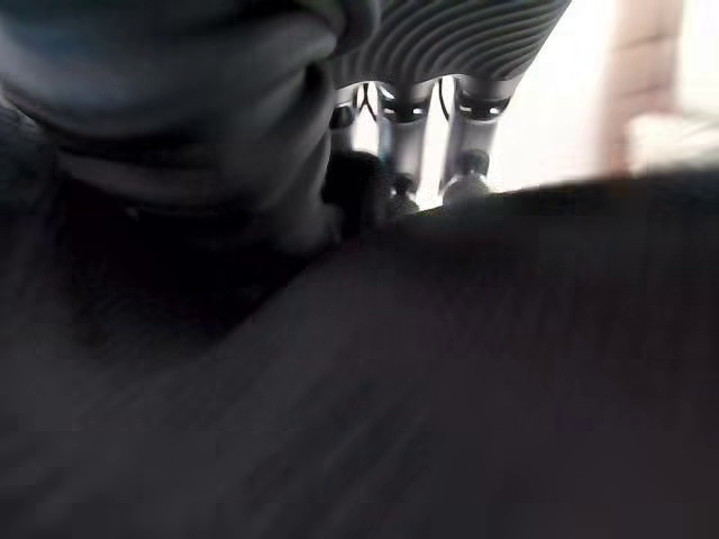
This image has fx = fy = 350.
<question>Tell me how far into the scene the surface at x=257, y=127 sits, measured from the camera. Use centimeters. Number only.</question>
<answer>6.4</answer>
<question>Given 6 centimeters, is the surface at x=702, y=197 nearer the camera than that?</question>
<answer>Yes.</answer>
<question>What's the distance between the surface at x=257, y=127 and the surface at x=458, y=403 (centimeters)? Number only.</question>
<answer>5.7</answer>
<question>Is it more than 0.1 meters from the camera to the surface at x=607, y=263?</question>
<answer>No.</answer>
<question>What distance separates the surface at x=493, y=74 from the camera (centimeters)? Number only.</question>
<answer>11.4</answer>
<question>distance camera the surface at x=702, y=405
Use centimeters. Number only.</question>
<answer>2.7</answer>
